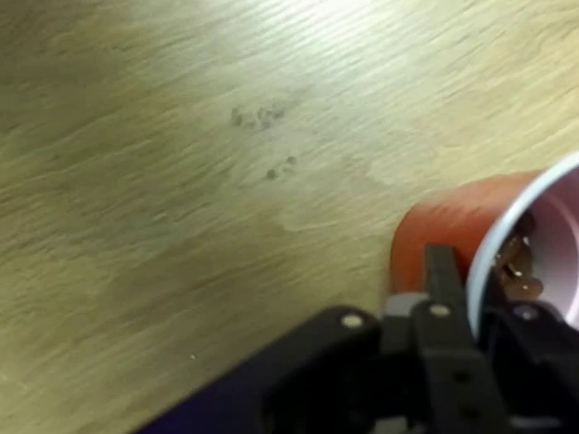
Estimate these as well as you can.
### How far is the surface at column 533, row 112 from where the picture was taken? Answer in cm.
That's 29.1 cm.

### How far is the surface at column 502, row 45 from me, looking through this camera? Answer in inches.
That's 11.3 in.

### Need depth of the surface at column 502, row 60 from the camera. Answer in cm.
The surface at column 502, row 60 sits about 28.8 cm away.

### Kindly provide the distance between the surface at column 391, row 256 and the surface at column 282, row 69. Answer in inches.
About 4.0 in, straight-line.

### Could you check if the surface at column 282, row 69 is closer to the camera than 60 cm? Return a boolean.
true

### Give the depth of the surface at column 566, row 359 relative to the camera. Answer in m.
I'd say 0.100 m.

